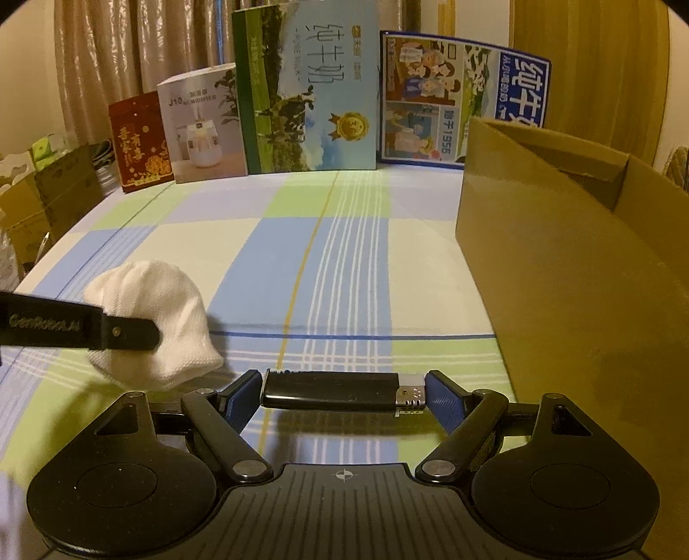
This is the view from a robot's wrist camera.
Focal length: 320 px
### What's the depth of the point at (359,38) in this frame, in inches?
13.1 in.

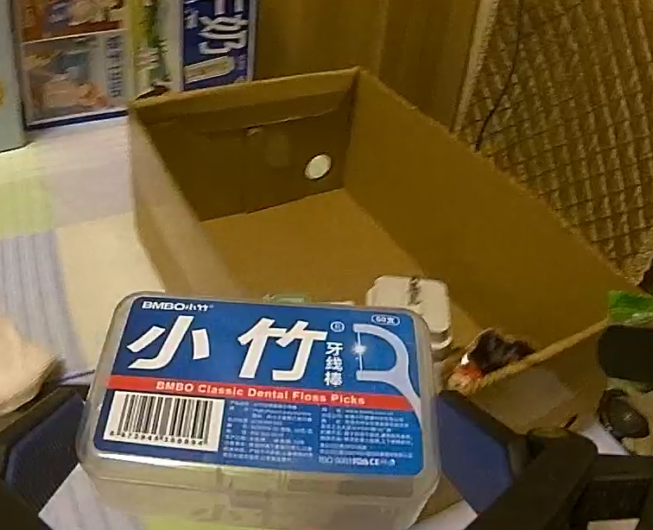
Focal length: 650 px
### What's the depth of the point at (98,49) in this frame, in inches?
25.7 in.

